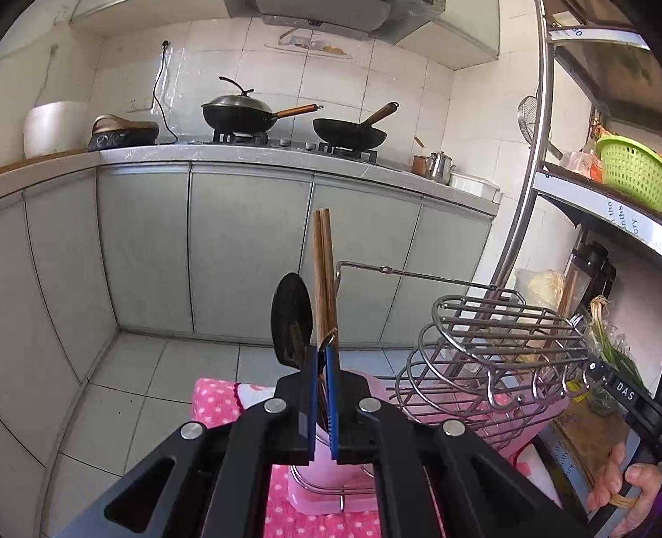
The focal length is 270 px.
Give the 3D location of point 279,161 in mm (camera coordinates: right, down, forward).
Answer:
(-152, -325, 756)

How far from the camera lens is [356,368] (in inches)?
42.66

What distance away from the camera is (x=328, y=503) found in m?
0.181

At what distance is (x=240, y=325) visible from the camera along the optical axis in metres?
0.995

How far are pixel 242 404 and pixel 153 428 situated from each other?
24.52 inches

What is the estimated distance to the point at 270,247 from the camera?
2.884 feet

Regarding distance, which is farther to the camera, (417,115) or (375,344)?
(417,115)

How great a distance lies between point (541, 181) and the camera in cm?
40.4

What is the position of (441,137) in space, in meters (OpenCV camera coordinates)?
(0.650, -0.776, 1.350)

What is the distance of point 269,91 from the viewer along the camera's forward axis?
110.4 cm

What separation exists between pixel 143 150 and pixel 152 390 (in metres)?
0.811

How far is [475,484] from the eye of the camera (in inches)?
1.64

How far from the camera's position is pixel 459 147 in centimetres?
120.9

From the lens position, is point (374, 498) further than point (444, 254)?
No

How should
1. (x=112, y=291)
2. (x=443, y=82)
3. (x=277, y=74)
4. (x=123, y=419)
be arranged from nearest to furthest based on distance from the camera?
(x=123, y=419) < (x=112, y=291) < (x=277, y=74) < (x=443, y=82)

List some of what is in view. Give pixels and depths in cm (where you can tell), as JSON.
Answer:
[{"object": "pink utensil holder", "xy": [325, 484], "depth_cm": 17.6}, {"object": "dark spoon", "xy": [291, 324]}]

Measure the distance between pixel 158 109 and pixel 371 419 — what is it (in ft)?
5.106

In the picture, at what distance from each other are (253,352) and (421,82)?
5.392ft
